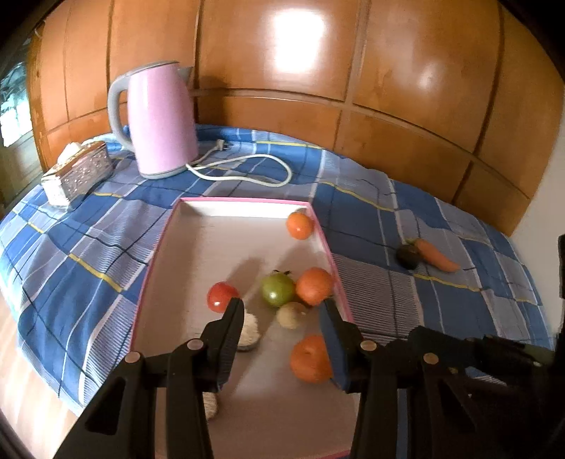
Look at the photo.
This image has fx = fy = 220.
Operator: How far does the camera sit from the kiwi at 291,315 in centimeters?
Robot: 18.1 cm.
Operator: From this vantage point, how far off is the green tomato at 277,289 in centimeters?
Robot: 19.4 cm.
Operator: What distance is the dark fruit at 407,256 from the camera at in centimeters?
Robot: 27.2 cm.
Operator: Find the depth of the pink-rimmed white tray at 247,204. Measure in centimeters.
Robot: 29.0 cm.
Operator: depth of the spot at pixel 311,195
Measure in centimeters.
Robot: 35.1 cm.
